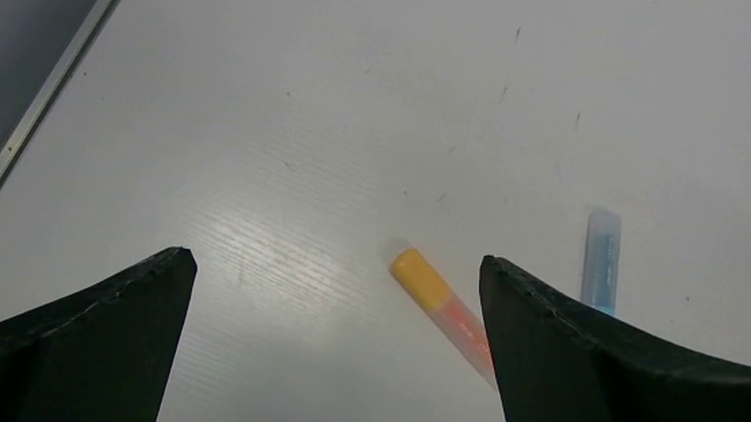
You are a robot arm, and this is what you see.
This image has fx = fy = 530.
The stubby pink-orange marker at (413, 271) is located 23 cm from the end effector's fingertips.
